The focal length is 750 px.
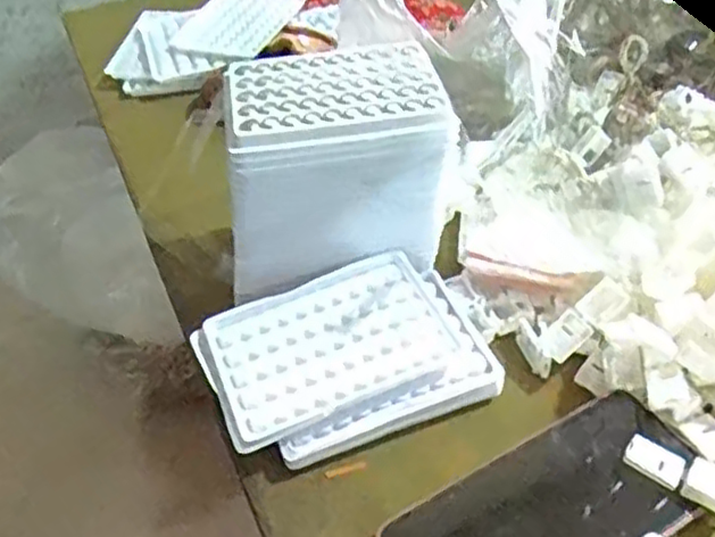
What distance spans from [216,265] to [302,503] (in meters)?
0.178

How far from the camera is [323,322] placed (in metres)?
0.440

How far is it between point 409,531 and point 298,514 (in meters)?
0.061

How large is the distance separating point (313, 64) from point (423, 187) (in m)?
0.103

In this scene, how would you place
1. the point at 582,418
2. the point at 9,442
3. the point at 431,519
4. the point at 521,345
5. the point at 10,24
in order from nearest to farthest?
the point at 431,519, the point at 582,418, the point at 521,345, the point at 9,442, the point at 10,24

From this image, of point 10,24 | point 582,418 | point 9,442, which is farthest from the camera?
point 10,24

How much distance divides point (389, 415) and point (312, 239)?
120mm

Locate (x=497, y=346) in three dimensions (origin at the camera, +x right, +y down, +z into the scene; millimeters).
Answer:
(86, 48, 461)

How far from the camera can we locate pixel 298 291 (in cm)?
45.6

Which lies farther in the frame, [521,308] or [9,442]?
[9,442]

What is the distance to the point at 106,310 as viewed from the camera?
127.4 cm

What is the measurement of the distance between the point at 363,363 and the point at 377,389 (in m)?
0.020

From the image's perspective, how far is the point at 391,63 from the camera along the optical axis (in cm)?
45.6

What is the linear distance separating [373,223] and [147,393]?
0.993m

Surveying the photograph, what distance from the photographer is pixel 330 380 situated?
0.410m

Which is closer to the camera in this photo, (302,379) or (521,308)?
(302,379)

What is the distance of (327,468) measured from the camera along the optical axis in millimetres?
405

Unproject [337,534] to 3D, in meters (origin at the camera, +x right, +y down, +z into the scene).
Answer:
(-0.010, 0.134, 0.378)

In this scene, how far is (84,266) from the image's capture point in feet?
4.057

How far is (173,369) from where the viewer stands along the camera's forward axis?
1.302 meters

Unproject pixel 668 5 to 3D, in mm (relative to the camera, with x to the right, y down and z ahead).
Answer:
(254, -214, 609)

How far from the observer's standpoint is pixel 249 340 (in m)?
0.438

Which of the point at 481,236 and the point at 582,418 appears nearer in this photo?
the point at 582,418
